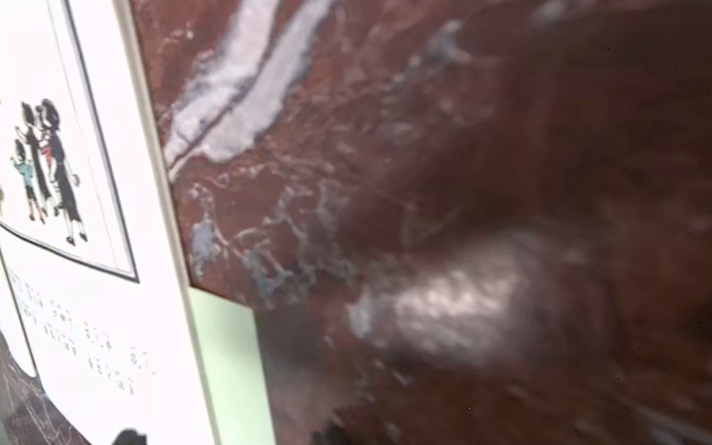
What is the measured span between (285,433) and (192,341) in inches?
1.18

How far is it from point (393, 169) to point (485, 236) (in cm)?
1.4

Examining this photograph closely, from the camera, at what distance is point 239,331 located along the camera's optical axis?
10.6cm

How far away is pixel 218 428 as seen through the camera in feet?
0.417

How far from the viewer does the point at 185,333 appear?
11.8 centimetres

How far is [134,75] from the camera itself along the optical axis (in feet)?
0.310

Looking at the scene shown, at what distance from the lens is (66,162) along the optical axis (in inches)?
4.92

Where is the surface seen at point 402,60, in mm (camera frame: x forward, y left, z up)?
(64, -5, 19)

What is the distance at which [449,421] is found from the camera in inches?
3.20

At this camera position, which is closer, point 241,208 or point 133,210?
point 241,208

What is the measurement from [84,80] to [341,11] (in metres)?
0.074

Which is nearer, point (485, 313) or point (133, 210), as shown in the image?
point (485, 313)

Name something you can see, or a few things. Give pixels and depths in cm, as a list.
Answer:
- pale green sticky note [238, 396]: 11.6 cm

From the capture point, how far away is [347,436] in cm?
9.7

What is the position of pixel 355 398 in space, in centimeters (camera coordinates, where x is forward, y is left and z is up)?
(9.2, 0.1, -2.9)

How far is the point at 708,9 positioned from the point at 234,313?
0.087m

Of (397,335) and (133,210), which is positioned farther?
(133,210)

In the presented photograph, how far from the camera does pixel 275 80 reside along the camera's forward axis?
0.076m
